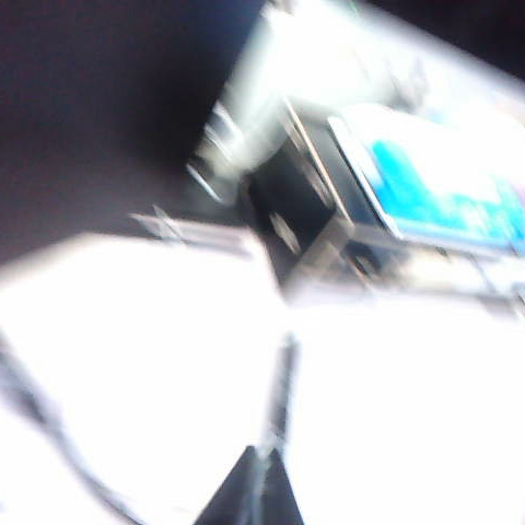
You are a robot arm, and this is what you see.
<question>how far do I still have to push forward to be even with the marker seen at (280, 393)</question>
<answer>9.5 inches</answer>
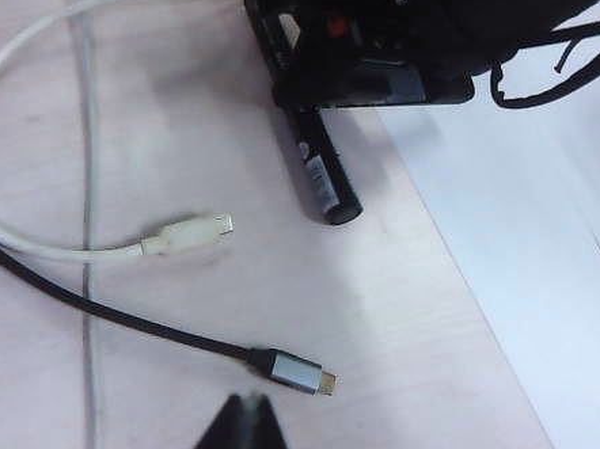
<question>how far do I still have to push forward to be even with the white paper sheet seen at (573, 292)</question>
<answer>7.0 inches</answer>
